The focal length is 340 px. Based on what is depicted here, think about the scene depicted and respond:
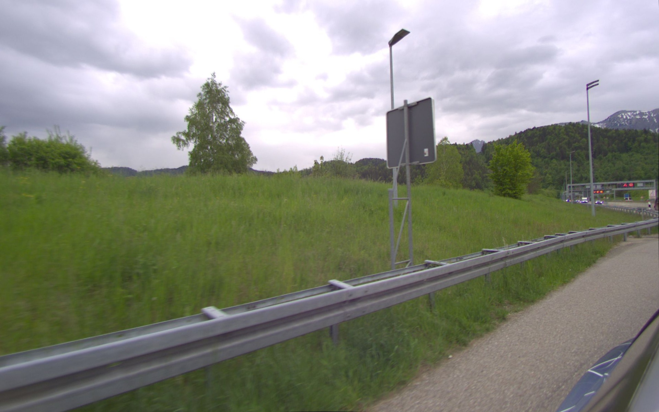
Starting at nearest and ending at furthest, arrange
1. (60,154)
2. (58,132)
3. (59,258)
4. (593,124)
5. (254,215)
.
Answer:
(59,258), (254,215), (60,154), (58,132), (593,124)

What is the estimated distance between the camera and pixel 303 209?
26.5 feet

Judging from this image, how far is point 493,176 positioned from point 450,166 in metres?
9.97

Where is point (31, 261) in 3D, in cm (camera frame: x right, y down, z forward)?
(-321, 62, 372)

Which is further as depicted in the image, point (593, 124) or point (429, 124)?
point (593, 124)

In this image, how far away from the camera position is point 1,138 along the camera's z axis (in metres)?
13.1

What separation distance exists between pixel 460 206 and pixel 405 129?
13182 mm

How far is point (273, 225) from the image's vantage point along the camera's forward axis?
6943 mm

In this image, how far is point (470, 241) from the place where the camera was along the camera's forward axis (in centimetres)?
939

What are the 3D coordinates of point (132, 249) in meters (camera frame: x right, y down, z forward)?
(-2.29, 0.54, 4.05)

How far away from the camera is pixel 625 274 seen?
7.17 m

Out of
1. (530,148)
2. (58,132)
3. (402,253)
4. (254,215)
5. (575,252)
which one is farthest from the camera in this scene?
(530,148)

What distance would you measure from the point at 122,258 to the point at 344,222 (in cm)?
550

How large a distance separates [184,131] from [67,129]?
17741 millimetres

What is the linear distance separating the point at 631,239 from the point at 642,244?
2.17 m

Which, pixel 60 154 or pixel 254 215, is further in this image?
pixel 60 154

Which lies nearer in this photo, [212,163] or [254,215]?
[254,215]

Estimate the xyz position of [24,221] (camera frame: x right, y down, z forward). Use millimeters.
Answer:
(-4192, 259, 4749)

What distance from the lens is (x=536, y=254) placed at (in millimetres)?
7015

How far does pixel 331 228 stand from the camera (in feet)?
25.9

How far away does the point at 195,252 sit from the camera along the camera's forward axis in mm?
4320

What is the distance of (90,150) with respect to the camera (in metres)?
16.0

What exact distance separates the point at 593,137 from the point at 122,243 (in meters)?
33.1
